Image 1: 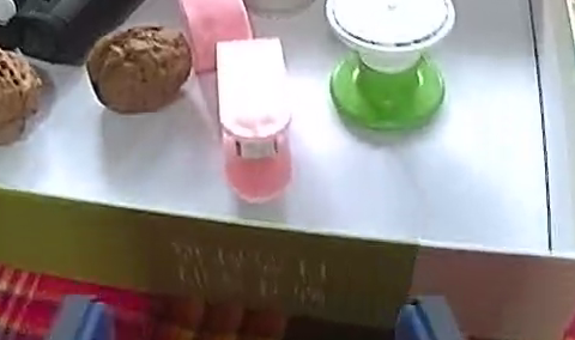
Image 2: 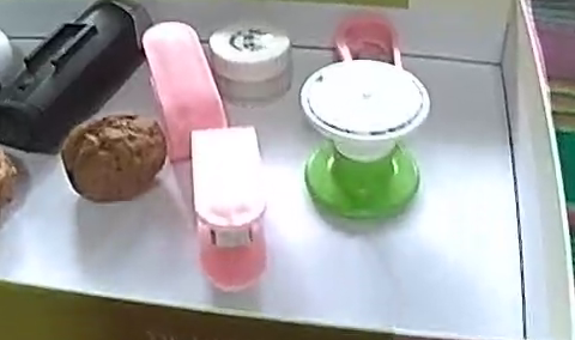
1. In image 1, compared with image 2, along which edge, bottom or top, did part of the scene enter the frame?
bottom
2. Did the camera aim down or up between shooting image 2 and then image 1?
down
